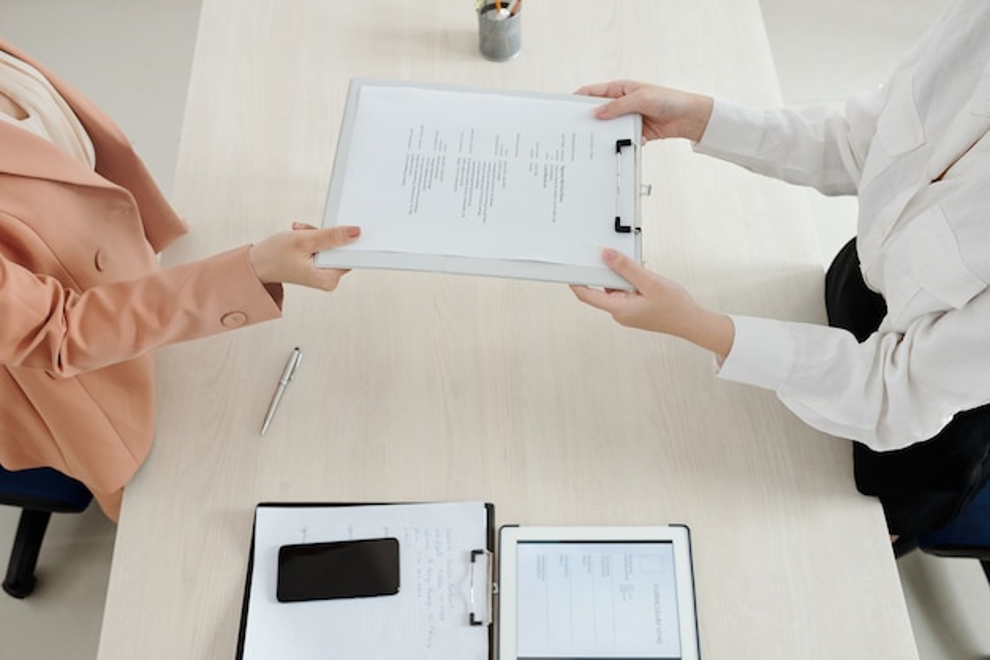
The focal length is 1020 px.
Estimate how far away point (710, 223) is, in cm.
138.5
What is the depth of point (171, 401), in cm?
123.3
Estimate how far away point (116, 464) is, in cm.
115.9
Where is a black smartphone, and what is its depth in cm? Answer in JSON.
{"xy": [337, 570], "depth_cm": 113.3}
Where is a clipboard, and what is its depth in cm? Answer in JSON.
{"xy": [483, 184], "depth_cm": 115.3}
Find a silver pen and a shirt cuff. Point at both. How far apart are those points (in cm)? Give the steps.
Silver pen: at (282, 388), depth ≈ 123.2 cm
Shirt cuff: at (759, 353), depth ≈ 114.4 cm
Gap across the image ≈ 55.3 cm
Depth gap = 123.2 - 114.4 = 8.8 cm
Distance = sqrt(gap across the image^2 + depth gap^2) = sqrt(55.3^2 + 8.8^2) = 56.0 cm
